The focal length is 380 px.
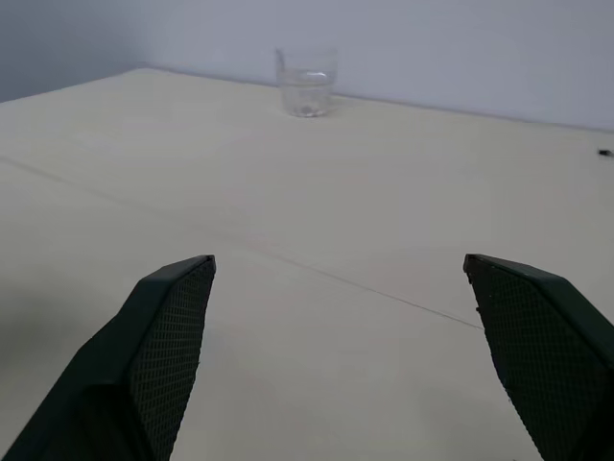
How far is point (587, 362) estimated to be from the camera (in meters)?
0.060

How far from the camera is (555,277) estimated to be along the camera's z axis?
76 mm

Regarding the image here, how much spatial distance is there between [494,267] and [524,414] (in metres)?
0.031

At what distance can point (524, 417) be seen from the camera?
3.00 inches

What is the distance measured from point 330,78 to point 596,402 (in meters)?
0.510

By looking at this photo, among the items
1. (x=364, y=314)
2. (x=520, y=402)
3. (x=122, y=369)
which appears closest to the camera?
(x=122, y=369)

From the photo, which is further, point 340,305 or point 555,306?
point 340,305

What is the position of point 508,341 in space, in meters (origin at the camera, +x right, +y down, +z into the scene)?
(0.044, 0.024, 0.082)

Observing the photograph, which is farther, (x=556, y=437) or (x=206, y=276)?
(x=206, y=276)

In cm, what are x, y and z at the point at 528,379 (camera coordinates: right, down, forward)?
(4.4, 3.0, 7.5)

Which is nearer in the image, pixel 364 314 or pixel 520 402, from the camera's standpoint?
pixel 520 402

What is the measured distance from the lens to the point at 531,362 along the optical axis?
7.4cm

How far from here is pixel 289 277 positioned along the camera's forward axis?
0.246 metres

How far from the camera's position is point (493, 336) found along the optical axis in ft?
0.291

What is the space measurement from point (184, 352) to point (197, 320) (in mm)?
10

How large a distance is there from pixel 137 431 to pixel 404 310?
18.2 centimetres

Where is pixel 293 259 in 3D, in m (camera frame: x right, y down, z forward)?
(-0.007, 0.021, 0.261)

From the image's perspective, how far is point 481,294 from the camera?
9.5cm

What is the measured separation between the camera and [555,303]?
69 mm

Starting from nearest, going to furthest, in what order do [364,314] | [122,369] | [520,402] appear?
[122,369] → [520,402] → [364,314]

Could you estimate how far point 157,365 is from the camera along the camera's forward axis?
0.065 m

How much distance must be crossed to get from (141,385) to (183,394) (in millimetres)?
20

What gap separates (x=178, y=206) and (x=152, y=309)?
0.268 meters
